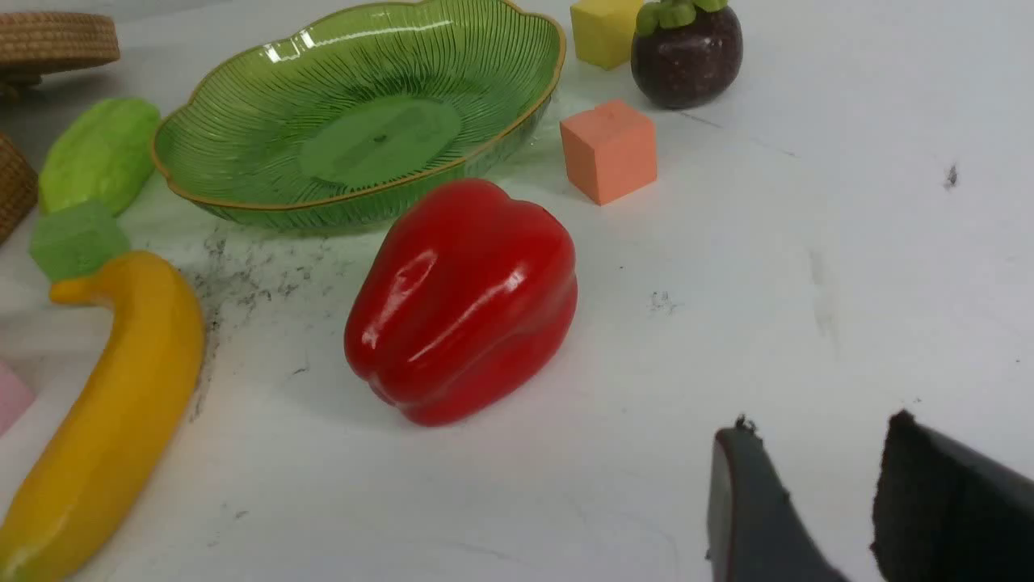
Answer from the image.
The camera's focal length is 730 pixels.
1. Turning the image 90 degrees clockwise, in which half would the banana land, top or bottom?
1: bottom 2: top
2: top
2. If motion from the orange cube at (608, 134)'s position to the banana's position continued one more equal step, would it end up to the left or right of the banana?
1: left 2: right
1: left
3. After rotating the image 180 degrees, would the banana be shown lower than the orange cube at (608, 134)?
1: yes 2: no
2: no
